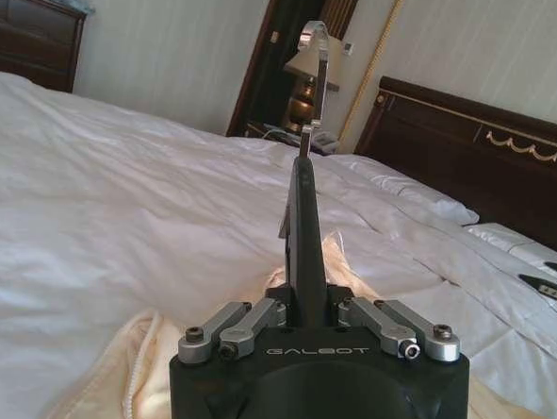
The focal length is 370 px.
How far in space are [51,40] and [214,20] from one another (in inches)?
58.52

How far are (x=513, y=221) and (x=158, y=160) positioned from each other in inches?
67.60

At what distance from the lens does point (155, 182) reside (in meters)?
0.854

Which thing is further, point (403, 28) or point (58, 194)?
point (403, 28)

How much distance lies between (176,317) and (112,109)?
113.0 centimetres

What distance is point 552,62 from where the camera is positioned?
1.771m

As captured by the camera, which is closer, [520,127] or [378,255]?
[378,255]

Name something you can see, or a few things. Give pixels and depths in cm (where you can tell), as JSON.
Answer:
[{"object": "hanger", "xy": [303, 243]}, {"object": "clothes", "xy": [153, 375], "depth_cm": 33.5}]

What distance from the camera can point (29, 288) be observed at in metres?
0.430

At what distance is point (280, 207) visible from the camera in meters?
1.046

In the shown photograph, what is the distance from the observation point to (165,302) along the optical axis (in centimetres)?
49.8

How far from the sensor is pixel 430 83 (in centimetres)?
226.2

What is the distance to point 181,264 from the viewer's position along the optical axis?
591 mm

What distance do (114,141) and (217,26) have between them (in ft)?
9.422

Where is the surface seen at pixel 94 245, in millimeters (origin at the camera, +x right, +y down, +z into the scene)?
(-267, 53, 542)

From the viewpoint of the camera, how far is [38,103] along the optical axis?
111.5cm

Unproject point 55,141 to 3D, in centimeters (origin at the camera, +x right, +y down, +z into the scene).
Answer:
(-53.6, -16.4, 89.5)

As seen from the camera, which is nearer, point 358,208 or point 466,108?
point 358,208
